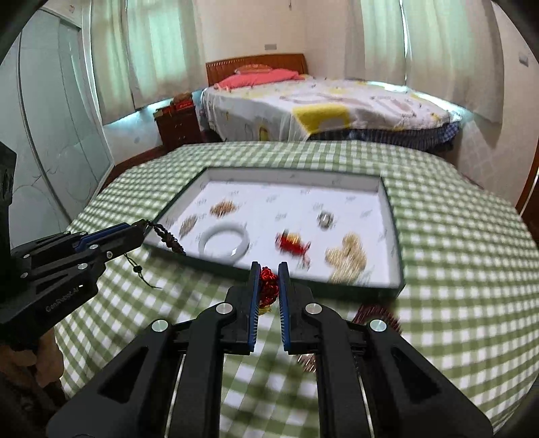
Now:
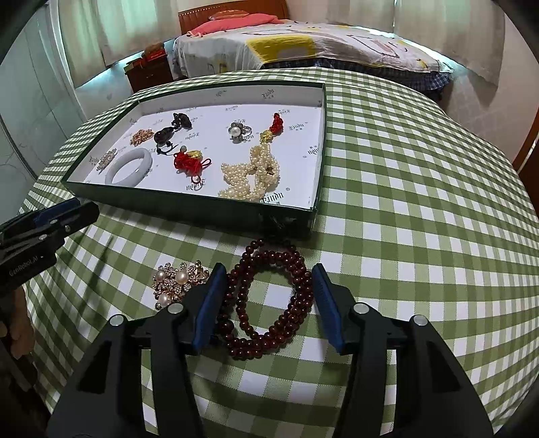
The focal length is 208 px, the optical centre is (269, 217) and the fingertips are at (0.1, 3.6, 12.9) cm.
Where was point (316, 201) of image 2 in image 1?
[401, 281]
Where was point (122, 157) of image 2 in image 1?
[212, 227]
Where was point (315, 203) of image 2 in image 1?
[403, 281]
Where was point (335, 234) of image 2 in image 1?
[405, 298]
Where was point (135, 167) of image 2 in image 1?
[237, 243]
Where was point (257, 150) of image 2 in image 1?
[349, 239]
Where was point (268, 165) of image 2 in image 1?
[360, 251]
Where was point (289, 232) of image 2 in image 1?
[380, 300]
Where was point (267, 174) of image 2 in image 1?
[360, 258]
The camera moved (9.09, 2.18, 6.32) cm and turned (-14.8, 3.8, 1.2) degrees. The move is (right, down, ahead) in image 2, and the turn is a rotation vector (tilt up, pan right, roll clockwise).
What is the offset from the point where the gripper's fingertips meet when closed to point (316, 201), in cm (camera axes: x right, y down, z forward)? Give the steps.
In image 1: (401, 281)
Lens distortion: too large to triangulate
Estimated depth ≈ 11.7 cm
Right of the camera = (x - centre x) · depth / focal length = (316 - 269) · 11.7 / 208 = 2.6 cm
Down from the camera = (y - centre y) · depth / focal length = (201 - 217) · 11.7 / 208 = -0.9 cm
From the fingertips = (right, down, depth) - fingertips = (2.6, -0.9, 11.7) - (0.1, 3.6, 12.9) = (2.5, -4.5, -1.2) cm
Would the fingertips close on that exact spot? no
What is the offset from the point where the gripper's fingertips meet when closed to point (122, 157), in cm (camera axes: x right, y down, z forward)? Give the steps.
In image 1: (212, 227)
Lens distortion: too large to triangulate
Estimated depth ≈ 21.3 cm
Right of the camera ≈ -19.1 cm
Down from the camera ≈ -7.8 cm
From the fingertips = (right, down, depth) - fingertips = (-19.1, -7.8, 21.3) - (0.1, 3.6, 12.9) = (-19.2, -11.4, 8.4) cm
Would the fingertips close on that exact spot? no
